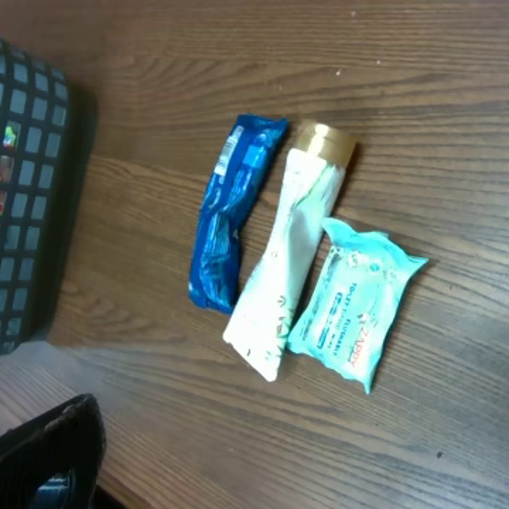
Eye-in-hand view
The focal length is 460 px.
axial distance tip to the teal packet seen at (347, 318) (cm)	22.4
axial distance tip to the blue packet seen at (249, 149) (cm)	34.0
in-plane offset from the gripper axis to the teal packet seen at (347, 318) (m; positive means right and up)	[0.017, -0.119]
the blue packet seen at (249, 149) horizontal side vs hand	left
